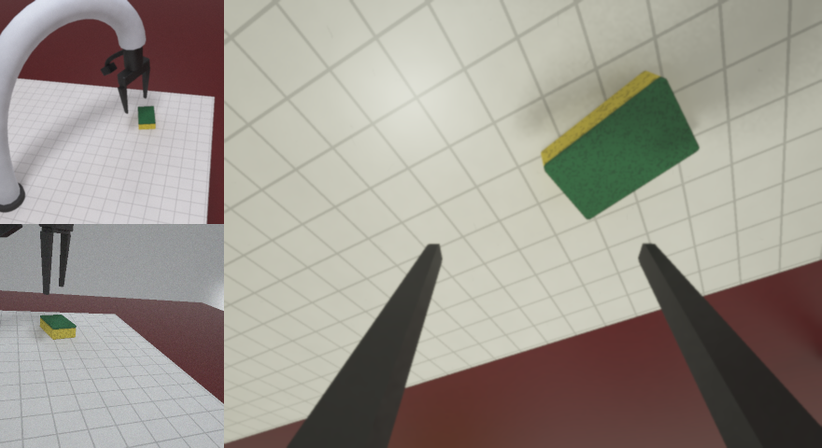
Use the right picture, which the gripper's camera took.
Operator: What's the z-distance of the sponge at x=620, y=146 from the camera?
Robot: 0.181 m
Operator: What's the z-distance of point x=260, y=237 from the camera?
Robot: 0.249 m
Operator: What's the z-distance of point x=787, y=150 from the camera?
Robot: 0.218 m
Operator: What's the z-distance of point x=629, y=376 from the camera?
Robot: 2.193 m
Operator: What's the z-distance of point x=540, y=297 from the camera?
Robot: 0.306 m
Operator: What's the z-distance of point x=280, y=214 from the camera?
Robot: 0.237 m
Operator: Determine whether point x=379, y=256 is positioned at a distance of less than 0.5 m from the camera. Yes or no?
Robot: yes
